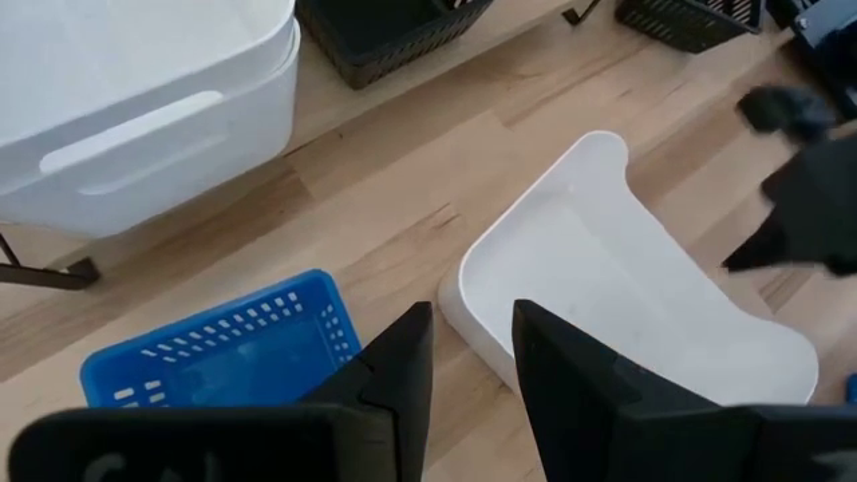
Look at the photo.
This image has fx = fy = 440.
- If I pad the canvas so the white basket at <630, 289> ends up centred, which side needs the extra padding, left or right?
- Right
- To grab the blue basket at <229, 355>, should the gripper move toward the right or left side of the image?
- Left
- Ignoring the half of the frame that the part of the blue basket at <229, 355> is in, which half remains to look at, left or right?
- Right
